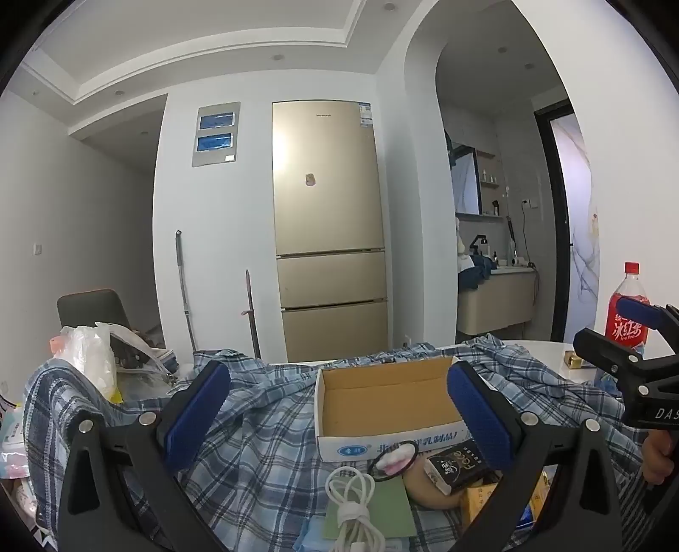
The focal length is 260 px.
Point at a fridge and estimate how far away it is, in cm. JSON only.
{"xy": [326, 183], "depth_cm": 117.8}
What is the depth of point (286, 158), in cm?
112.7
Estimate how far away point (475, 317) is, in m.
1.496
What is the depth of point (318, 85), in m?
1.566
